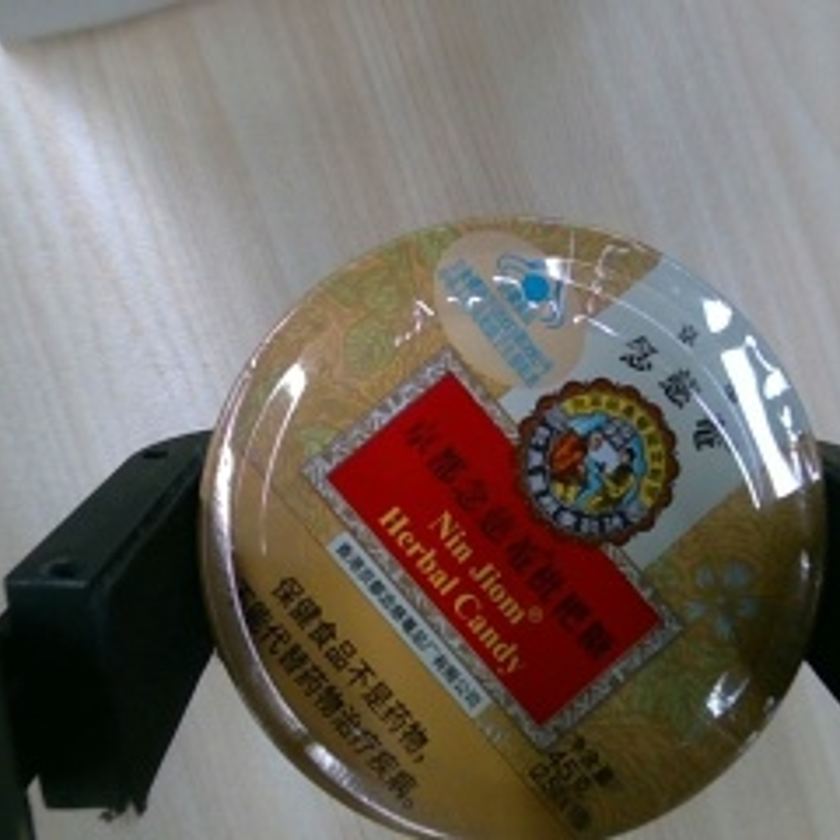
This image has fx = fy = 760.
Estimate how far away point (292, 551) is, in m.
0.081
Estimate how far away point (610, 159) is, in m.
0.171
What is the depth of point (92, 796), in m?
0.069
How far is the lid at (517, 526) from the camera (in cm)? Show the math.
Actual span ≈ 6.6 cm
Edges: (208, 526), (820, 526)
Span in the image = 820 − 208 = 612 px
Depth = focal length × actual span ÷ span in the image = 760 × 6.6 ÷ 612 = 8.2 cm
